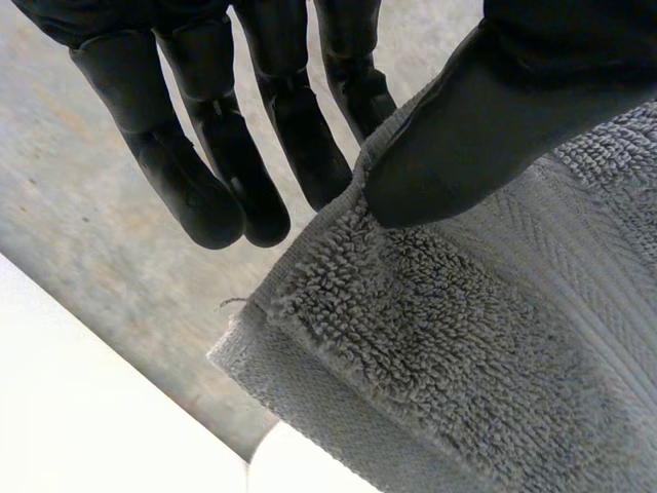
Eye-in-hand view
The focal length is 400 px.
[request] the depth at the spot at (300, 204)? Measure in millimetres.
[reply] 699 millimeters.
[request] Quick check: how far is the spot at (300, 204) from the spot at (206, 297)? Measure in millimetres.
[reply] 223 millimeters.
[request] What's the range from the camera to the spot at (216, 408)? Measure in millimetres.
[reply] 694 millimeters.
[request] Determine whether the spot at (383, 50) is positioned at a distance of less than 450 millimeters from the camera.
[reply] No.
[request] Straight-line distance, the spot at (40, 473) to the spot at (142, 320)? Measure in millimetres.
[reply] 298 millimeters.
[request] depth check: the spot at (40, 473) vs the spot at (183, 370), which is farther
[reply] The spot at (183, 370).
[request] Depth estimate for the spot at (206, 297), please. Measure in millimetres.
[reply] 680 millimeters.
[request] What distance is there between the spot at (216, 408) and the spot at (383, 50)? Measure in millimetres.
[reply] 693 millimeters.
